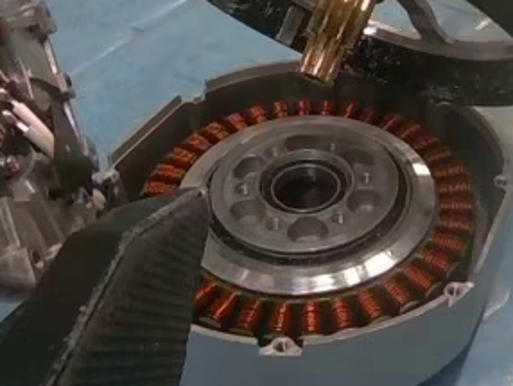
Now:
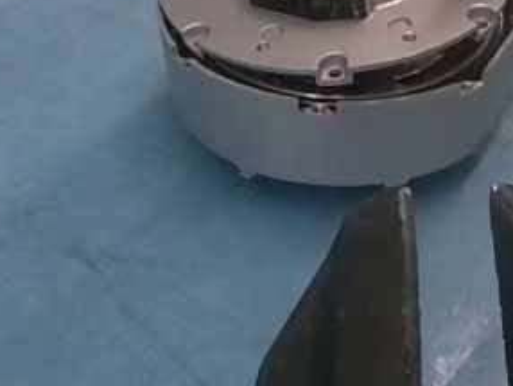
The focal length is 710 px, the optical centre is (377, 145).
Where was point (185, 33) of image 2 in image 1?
moved
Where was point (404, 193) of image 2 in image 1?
on the gripper
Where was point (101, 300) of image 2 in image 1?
out of view
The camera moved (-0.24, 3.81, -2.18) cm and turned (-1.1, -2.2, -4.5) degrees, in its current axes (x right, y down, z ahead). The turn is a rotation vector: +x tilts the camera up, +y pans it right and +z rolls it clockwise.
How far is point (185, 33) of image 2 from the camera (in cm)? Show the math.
Match in image 1: it moved, so can't triangulate
Depth: about 15.0 cm
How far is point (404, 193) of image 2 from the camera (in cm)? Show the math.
Match in image 1: it moves with the camera, so can't triangulate
Depth: about 8.8 cm
